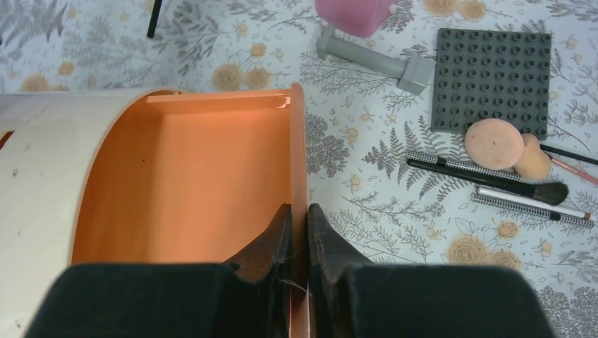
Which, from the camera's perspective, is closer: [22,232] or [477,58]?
[22,232]

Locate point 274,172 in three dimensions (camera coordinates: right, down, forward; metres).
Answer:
(-0.017, 0.000, 0.193)

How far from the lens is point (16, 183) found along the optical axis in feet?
0.467

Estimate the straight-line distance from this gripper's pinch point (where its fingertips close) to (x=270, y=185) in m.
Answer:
0.047

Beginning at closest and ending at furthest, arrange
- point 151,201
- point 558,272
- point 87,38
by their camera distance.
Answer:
point 151,201, point 558,272, point 87,38

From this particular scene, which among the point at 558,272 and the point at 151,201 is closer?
the point at 151,201

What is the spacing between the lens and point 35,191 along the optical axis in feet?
0.458

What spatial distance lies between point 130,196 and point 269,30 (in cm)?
29.6

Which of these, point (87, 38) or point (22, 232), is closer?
point (22, 232)

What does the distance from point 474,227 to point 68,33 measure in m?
0.599

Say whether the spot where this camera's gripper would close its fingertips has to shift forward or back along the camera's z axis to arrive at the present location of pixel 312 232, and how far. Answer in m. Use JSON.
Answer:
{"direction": "back", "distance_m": 0.045}

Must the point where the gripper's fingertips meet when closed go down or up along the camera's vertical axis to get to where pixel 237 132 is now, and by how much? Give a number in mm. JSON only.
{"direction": "up", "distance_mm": 45}

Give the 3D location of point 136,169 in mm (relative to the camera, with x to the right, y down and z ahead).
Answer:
(-108, -2, 198)

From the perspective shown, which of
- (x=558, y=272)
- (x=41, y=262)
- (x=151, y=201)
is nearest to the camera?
(x=41, y=262)

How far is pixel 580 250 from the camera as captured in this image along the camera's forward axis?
13.42 inches

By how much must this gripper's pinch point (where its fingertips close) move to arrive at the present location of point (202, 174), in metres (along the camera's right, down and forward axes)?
(-0.064, -0.017, 0.049)

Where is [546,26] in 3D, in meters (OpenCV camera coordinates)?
(0.297, -0.177, 0.366)

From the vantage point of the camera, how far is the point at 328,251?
86mm

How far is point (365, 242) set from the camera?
36.4 cm

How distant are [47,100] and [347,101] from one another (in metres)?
0.296

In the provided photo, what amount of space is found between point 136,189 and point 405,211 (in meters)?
0.287

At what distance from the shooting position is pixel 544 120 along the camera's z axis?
34.5cm

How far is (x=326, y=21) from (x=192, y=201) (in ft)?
1.014

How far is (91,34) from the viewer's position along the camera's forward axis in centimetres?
42.4

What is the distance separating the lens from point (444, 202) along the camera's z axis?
360mm

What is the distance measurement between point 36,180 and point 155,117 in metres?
0.080

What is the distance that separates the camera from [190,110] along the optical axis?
0.202m
